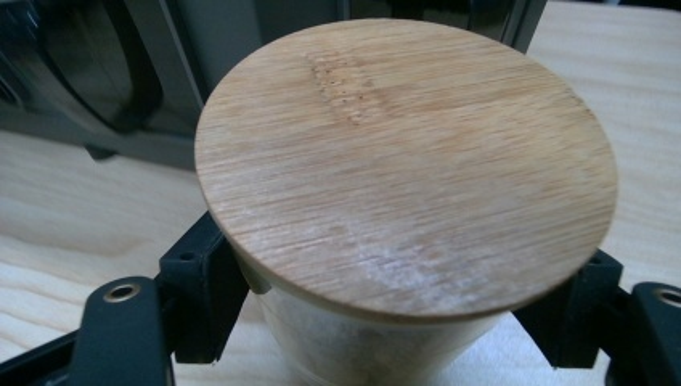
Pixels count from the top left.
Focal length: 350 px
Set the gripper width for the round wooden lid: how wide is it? 2.8in.
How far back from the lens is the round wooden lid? 2.3in.
